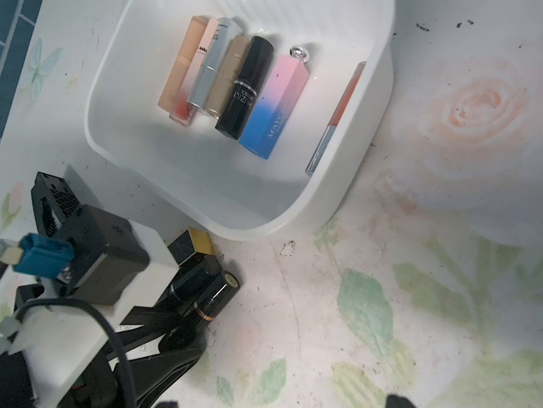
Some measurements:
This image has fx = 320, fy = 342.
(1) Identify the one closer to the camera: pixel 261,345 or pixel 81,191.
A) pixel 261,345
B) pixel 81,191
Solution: A
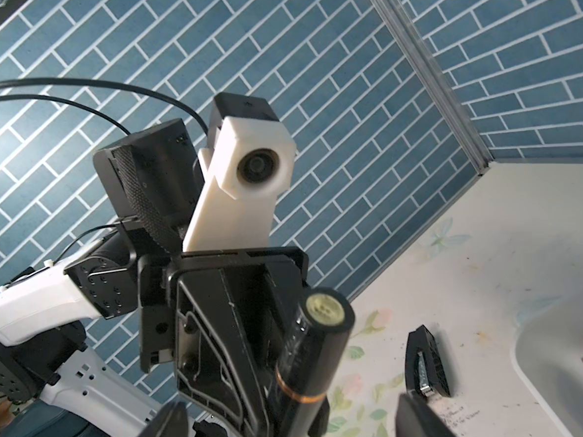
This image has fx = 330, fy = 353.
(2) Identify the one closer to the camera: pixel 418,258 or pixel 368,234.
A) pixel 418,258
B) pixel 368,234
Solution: A
